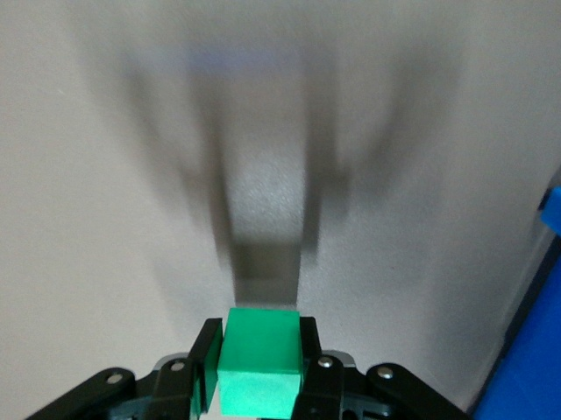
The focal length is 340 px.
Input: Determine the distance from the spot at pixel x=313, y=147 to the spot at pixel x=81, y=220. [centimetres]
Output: Roughly 11.7 cm.
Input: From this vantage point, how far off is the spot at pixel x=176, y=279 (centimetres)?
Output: Roughly 18.5 cm.
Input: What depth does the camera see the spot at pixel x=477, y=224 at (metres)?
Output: Roughly 0.169 m.
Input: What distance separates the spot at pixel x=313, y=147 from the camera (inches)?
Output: Roughly 5.8 in.
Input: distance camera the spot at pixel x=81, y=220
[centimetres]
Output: Roughly 16.4 cm.
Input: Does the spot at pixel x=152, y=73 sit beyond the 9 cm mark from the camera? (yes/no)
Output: Yes.
